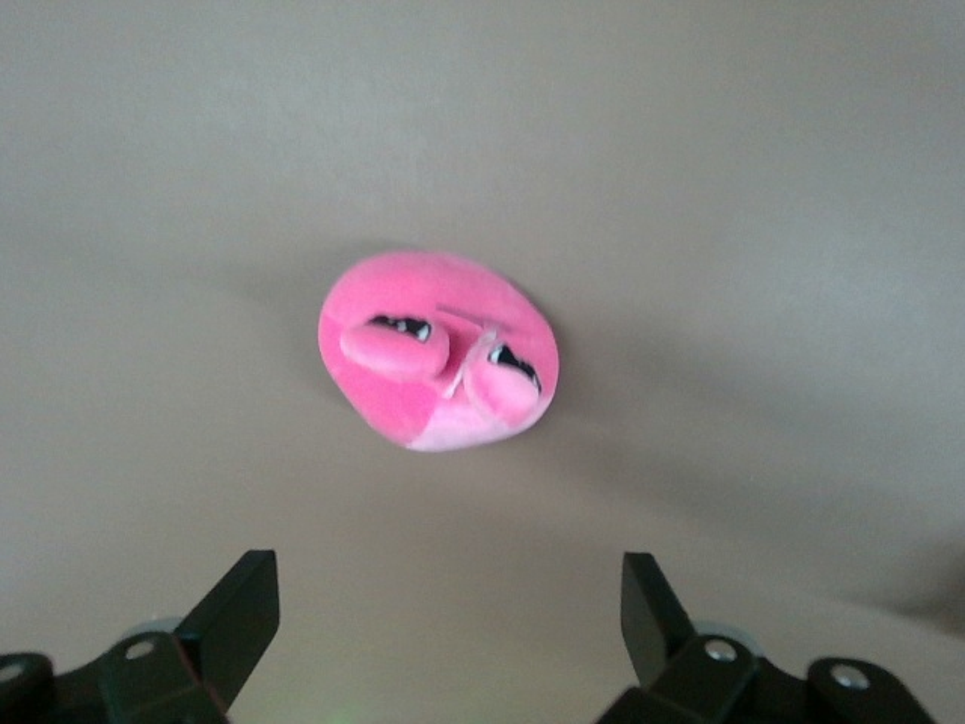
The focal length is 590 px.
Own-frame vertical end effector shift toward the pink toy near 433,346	Up.
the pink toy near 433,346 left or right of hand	Left.
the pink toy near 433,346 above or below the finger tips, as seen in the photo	Above.
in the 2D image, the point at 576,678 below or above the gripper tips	Below.
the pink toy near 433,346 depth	33.0 cm.
